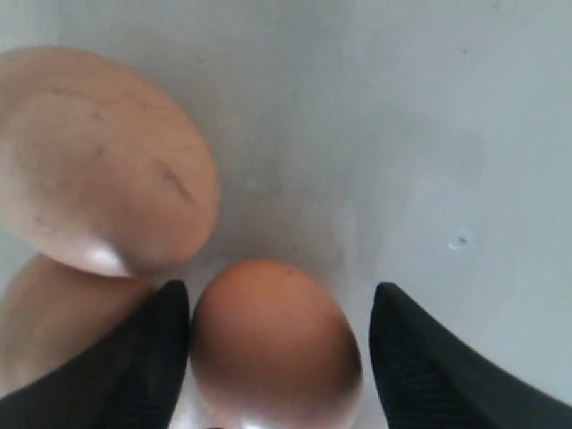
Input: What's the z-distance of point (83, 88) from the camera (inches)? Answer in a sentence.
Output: The estimated depth of point (83, 88) from the camera is 3.1 inches.
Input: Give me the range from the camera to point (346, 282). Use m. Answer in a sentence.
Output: Along the camera's viewing axis, point (346, 282) is 0.142 meters out.
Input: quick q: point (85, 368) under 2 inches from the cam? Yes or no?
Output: No
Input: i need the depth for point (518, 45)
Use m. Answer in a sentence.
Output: Along the camera's viewing axis, point (518, 45) is 0.110 meters out.
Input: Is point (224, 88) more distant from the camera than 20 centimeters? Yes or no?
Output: No
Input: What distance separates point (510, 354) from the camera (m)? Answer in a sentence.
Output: Relative to the camera, point (510, 354) sits at a depth of 0.153 meters.
